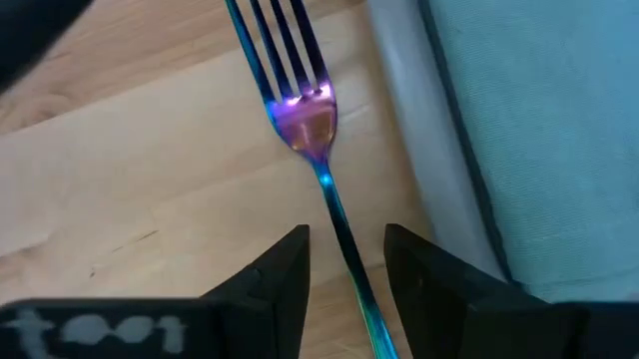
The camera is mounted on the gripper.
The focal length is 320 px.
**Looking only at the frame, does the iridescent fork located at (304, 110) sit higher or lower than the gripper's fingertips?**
higher

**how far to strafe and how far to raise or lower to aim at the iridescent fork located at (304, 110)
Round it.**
left by 0.02m, then up by 0.04m

